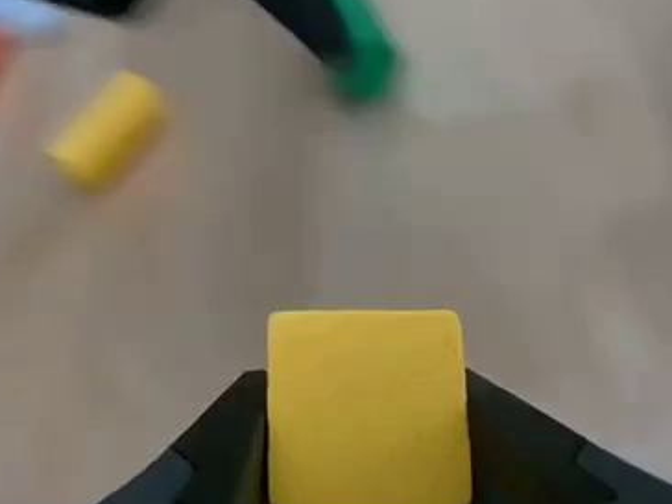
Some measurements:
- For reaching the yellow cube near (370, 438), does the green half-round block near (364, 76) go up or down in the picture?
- Down
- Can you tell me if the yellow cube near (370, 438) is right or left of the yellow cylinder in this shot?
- Right
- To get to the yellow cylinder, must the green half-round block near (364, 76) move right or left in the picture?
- Left
